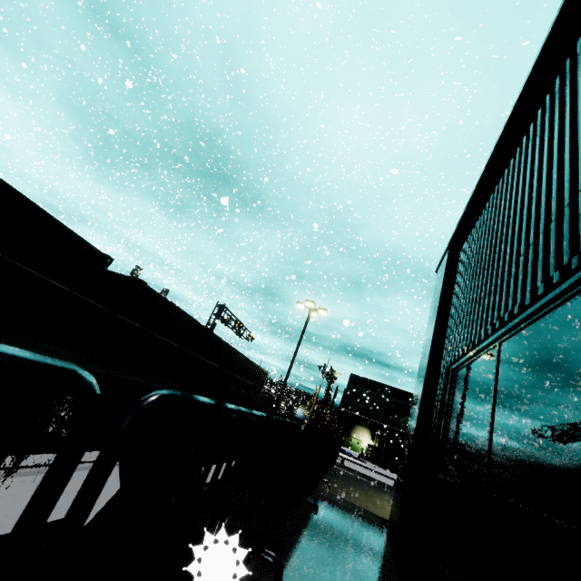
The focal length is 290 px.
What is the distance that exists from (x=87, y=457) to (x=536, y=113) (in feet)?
32.9

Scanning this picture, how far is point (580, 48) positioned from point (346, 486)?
25.7 ft

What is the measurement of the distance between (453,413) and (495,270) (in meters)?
2.05

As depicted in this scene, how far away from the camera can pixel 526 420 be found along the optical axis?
2229 millimetres

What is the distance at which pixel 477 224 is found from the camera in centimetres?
487

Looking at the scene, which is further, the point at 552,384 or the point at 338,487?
the point at 338,487

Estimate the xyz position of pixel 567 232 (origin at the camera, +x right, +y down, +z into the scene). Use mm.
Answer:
(1971, -410, 2064)

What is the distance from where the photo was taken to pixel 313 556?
8.38 ft

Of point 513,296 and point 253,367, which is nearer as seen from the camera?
point 513,296

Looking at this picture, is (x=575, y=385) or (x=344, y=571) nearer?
(x=575, y=385)

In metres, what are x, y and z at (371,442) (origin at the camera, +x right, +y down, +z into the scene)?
(16.78, 31.41, 60.00)

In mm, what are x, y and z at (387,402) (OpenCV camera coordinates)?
(20884, 24218, 62750)

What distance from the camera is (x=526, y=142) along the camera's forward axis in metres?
3.45

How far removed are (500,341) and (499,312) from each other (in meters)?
0.32

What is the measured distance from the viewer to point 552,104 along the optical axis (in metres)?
2.95

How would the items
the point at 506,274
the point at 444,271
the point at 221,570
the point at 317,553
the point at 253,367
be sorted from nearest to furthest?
the point at 221,570 → the point at 317,553 → the point at 506,274 → the point at 444,271 → the point at 253,367

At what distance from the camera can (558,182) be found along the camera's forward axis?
2395 millimetres

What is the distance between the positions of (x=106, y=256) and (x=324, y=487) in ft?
22.0

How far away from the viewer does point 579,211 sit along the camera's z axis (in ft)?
6.51

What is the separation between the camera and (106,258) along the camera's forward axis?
661cm

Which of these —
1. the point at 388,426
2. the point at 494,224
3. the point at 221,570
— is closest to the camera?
the point at 221,570

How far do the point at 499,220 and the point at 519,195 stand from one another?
21.3 inches

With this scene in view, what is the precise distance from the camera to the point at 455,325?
466cm
